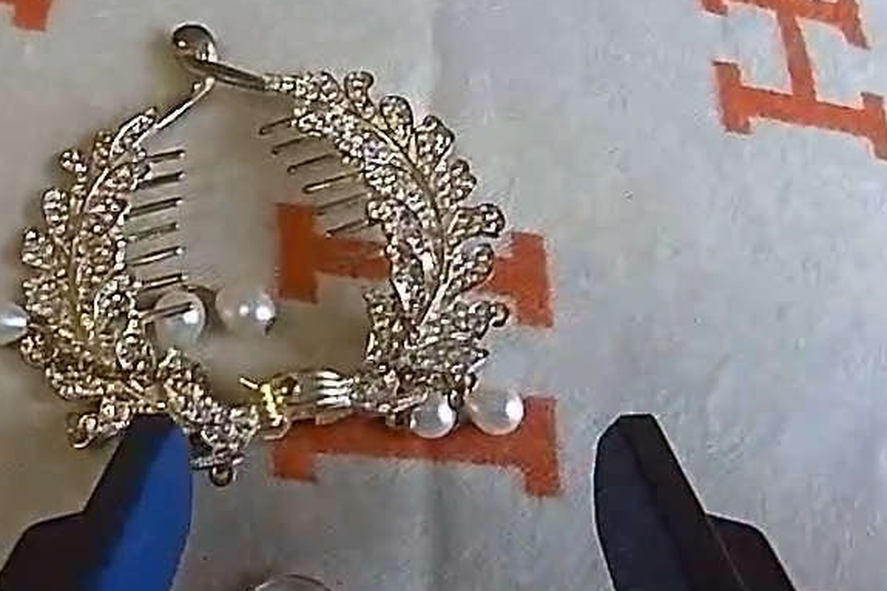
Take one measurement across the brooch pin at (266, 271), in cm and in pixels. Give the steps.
Real span ≈ 7.3 cm
Edges: (41, 208), (486, 334)
Span in the image = √((486 - 41)² + (334 - 208)²) = 462 px
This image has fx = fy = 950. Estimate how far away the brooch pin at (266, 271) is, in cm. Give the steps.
Depth = focal length · real span / span in the image = 950 · 7.3 / 462 = 15.0 cm
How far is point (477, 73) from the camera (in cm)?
17.0
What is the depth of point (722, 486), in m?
0.149
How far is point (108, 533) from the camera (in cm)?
9.2
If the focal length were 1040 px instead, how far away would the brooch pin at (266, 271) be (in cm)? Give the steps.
Depth = focal length · real span / span in the image = 1040 · 7.3 / 462 = 16.4 cm
